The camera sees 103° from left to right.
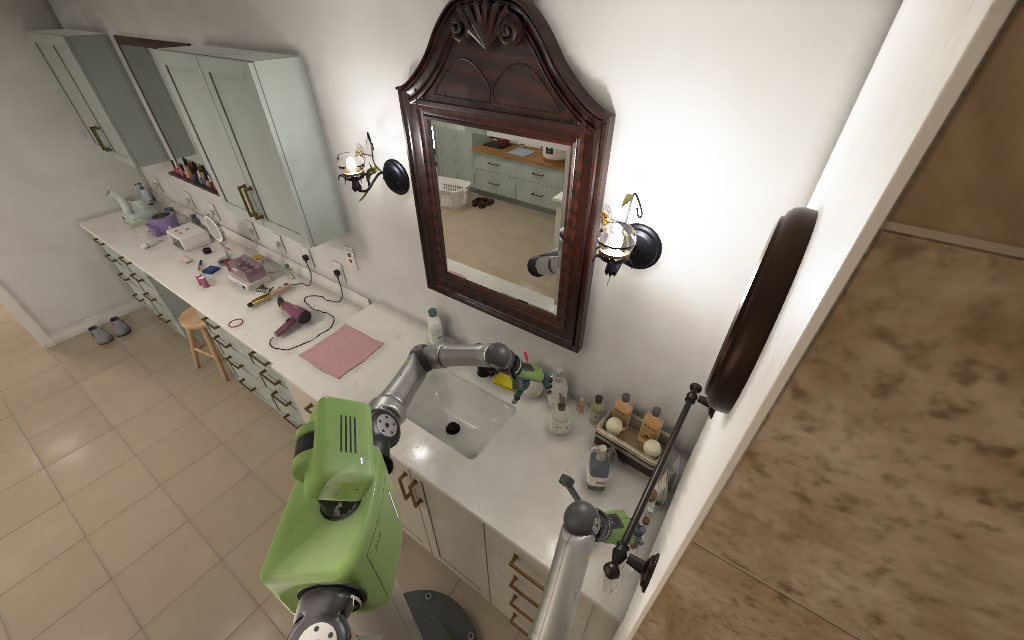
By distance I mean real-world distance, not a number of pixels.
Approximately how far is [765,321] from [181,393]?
3.477 m

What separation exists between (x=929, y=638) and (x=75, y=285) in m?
4.676

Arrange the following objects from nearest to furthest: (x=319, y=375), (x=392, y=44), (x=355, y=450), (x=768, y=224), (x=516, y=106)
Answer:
(x=355, y=450)
(x=768, y=224)
(x=516, y=106)
(x=392, y=44)
(x=319, y=375)

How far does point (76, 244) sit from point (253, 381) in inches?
79.98

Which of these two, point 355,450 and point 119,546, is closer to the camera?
point 355,450

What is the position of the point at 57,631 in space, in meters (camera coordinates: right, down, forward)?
(-1.936, 1.327, 1.751)

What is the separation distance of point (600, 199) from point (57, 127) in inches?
152.64

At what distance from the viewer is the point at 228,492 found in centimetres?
223.9

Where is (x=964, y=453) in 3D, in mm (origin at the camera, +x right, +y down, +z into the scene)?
(257, 76, 233)

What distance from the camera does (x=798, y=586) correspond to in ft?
1.192

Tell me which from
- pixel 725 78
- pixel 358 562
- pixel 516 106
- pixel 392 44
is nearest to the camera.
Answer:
pixel 358 562

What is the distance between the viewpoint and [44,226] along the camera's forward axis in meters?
2.917

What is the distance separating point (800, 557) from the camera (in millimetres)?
344

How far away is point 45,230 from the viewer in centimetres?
292.8

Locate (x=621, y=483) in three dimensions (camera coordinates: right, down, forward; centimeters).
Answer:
(35.6, 53.2, 133.7)

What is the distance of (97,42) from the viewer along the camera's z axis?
2312 millimetres

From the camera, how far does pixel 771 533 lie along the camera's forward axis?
34.9 cm

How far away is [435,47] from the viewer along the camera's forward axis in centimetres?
112.8

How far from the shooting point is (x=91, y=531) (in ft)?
6.815

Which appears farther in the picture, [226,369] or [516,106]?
[226,369]

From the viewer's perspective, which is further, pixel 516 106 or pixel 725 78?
pixel 516 106

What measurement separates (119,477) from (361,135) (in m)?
2.402

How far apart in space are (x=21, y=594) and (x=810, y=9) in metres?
3.455
